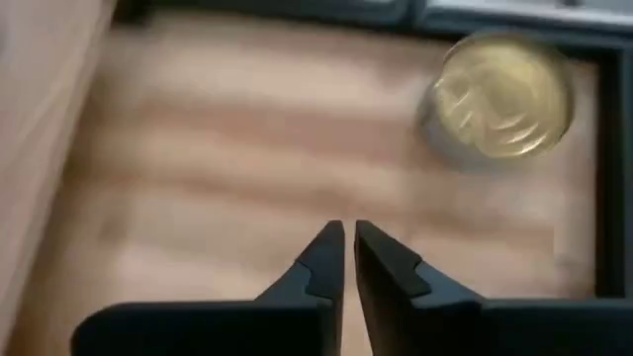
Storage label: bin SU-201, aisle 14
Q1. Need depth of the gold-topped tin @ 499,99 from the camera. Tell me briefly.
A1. The distance between the lens and the gold-topped tin @ 499,99 is 0.202 metres.

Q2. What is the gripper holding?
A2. The gripper isn't holding anything.

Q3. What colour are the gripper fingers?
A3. Black or dark grey

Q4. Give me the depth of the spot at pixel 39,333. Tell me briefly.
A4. From the viewpoint of this photo, the spot at pixel 39,333 is 0.213 metres away.

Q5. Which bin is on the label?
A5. The label gives bin SU-201.

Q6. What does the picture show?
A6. A dark two-fingered gripper is above a blurry wooden surface, with a round, gold-topped tin at the upper right.

